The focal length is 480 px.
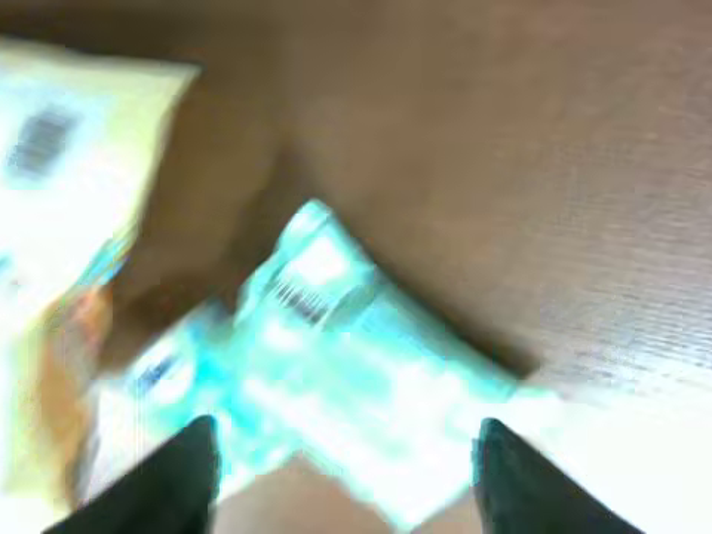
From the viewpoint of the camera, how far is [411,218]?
0.615 ft

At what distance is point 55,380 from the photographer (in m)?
0.190

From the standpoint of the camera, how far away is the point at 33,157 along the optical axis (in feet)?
0.515

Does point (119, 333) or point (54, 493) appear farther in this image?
point (119, 333)

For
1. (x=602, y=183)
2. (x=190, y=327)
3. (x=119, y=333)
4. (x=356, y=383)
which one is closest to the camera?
(x=602, y=183)

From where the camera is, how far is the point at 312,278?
19.3 centimetres

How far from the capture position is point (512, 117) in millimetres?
169

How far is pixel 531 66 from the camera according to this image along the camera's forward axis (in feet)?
0.537

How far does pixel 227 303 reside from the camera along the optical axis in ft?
0.714

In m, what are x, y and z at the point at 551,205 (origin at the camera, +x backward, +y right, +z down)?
(-0.174, 0.070, -0.022)

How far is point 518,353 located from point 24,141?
0.640ft

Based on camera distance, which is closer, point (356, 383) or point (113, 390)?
point (356, 383)

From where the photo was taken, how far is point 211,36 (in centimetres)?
18.6

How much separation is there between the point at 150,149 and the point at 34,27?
0.095 m

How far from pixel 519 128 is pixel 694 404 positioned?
12.2 centimetres

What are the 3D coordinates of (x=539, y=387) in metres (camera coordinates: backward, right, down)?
(-0.194, 0.073, 0.048)

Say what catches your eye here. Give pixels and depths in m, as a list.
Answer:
- teal pouch [365,364]: 0.187 m
